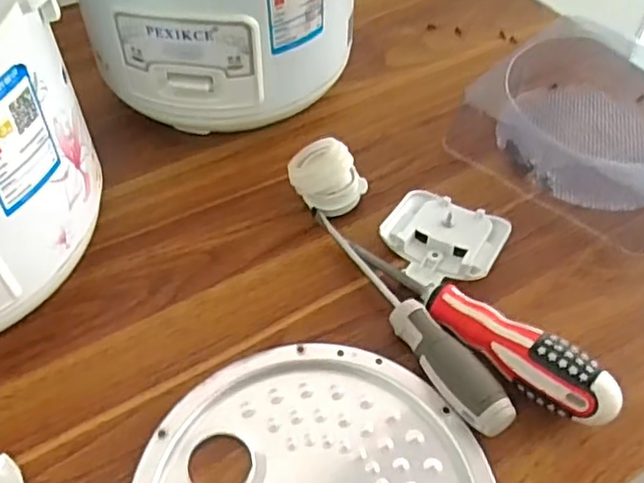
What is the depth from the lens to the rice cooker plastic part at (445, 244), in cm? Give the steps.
Opposite edges: (385, 218), (493, 264)
True span across the line of sight ≈ 7.9 cm
Span in the image = √((493 - 385)² + (264 - 218)²) = 117 px
Focal length ≈ 630 px
Depth = focal length · true span / span in the image = 630 · 7.9 / 117 = 42.5 cm
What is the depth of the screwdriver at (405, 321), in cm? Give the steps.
Opposite edges: (315, 214), (506, 429)
True span across the line of sight ≈ 17.3 cm
Span in the image = √((506 - 315)² + (429 - 214)²) = 288 px
Depth = focal length · true span / span in the image = 630 · 17.3 / 288 = 37.8 cm
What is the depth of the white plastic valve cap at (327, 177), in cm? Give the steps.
Opposite edges: (306, 145), (346, 213)
True span across the line of sight ≈ 5.4 cm
Span in the image = √((346 - 306)² + (213 - 145)²) = 79 px
Depth = focal length · true span / span in the image = 630 · 5.4 / 79 = 43.1 cm
